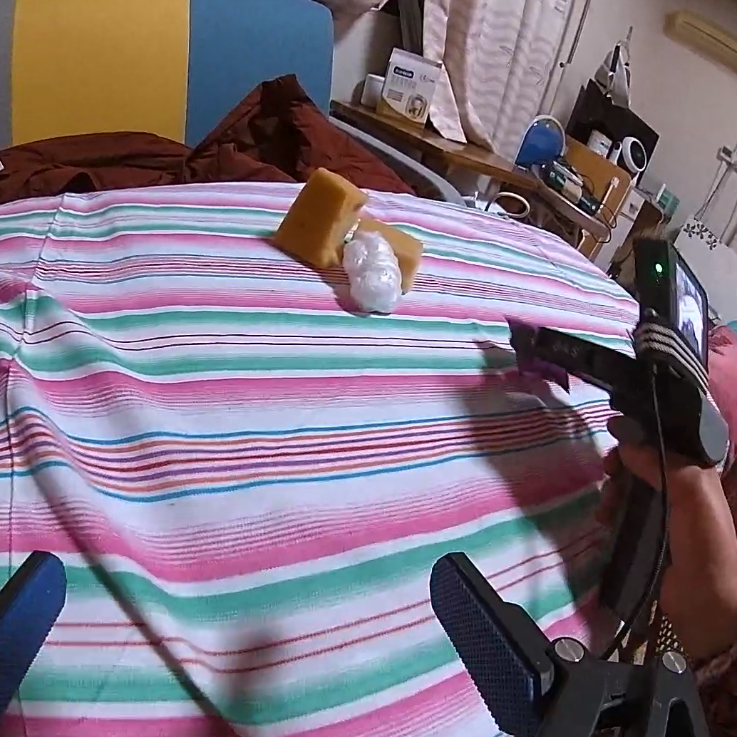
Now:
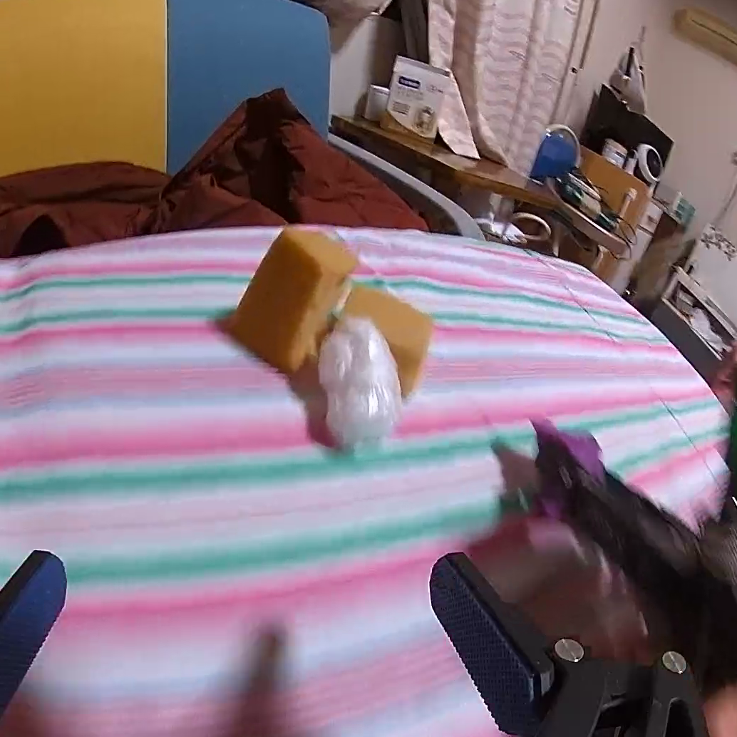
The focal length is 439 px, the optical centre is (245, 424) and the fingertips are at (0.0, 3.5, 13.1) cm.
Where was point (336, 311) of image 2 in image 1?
[350, 232]
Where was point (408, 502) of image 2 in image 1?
[412, 350]
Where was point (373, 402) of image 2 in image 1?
[384, 279]
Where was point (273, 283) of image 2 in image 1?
[307, 206]
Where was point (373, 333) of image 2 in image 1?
[381, 239]
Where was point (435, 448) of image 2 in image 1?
[429, 322]
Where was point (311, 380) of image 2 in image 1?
[336, 273]
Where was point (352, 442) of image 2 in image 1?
[369, 305]
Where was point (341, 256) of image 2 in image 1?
[356, 192]
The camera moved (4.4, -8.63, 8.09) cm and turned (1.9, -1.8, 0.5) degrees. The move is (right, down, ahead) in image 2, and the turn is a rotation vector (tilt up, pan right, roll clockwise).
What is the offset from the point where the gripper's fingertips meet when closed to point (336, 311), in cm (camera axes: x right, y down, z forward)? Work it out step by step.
Same point in image 1: (350, 232)
Lens distortion: too large to triangulate
Estimated depth: about 26.1 cm
Right of the camera: about 5.6 cm
Down from the camera: about -7.0 cm
Offset = (right, down, depth) - fingertips = (5.6, -7.0, 26.1) - (0.0, 3.5, 13.1) = (5.6, -10.5, 13.0) cm
Would the fingertips close on that exact spot? no
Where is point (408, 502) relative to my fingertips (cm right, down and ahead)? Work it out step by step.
Same point in image 1: (412, 350)
Lens distortion: too large to triangulate
Estimated depth: about 21.1 cm
Right of the camera: about 8.3 cm
Down from the camera: about 3.9 cm
Offset = (right, down, depth) - fingertips = (8.3, 3.9, 21.1) - (0.0, 3.5, 13.1) = (8.3, 0.4, 8.0) cm
Would the fingertips close on that exact spot? no
